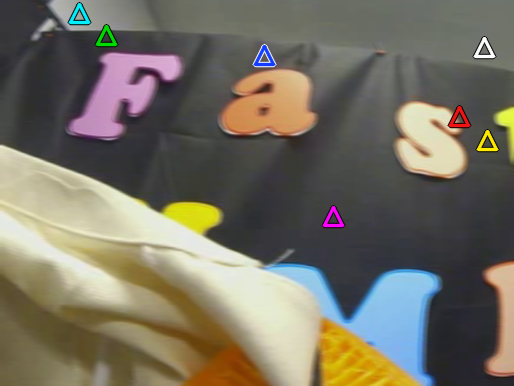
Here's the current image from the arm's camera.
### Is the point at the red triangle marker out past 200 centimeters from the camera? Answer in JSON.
{"estimate": false}

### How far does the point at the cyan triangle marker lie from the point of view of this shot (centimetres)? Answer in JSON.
{"estimate_cm": 182.2}

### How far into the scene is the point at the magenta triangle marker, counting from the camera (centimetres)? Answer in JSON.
{"estimate_cm": 72.8}

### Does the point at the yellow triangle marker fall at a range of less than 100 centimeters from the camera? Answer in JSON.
{"estimate": true}

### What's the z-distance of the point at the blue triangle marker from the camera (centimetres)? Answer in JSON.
{"estimate_cm": 98.1}

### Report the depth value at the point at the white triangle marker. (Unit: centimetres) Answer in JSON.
{"estimate_cm": 198.7}

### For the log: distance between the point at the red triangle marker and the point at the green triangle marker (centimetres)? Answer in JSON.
{"estimate_cm": 108.9}

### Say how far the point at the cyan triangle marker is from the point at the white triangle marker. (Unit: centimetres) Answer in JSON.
{"estimate_cm": 259.5}

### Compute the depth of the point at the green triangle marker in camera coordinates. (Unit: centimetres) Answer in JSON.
{"estimate_cm": 105.1}

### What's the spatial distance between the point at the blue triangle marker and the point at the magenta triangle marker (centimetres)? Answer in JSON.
{"estimate_cm": 56.1}

